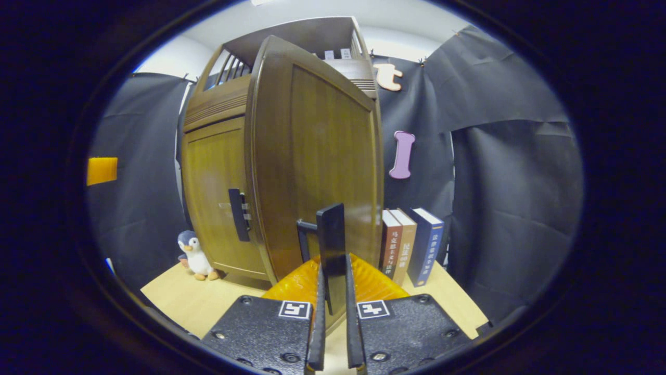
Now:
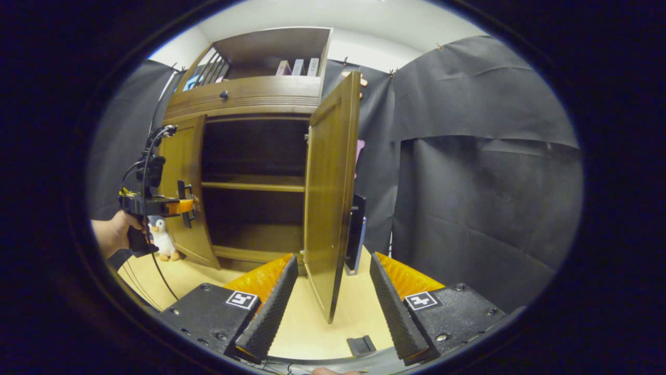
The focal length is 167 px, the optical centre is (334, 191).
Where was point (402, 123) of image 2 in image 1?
[449, 112]
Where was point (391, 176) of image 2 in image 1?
[444, 170]
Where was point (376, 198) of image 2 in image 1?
[432, 196]
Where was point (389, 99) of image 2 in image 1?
[428, 88]
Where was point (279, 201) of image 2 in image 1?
hidden
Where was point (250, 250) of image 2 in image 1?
hidden
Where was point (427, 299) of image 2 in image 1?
on the gripper
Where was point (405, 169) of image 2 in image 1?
[461, 162]
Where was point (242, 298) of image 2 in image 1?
on the gripper
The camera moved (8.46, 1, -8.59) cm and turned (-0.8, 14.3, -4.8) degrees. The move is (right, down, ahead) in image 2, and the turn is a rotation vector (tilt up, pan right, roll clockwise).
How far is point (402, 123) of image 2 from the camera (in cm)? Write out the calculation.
Same point in image 1: (449, 112)
Lens distortion: too large to triangulate
Depth by eye ≈ 89.5 cm
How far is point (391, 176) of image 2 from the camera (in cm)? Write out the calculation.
Same point in image 1: (444, 170)
Lens distortion: too large to triangulate
Depth by eye ≈ 112.9 cm
